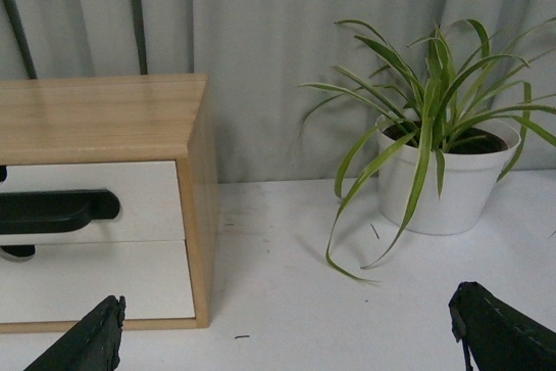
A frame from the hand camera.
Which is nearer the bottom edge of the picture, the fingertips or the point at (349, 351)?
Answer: the point at (349, 351)
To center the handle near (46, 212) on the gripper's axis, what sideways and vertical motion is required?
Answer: 17.1 cm to the left / 10.6 cm down
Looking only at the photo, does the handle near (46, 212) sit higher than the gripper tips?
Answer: yes
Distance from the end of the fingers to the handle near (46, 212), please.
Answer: 29.6 cm
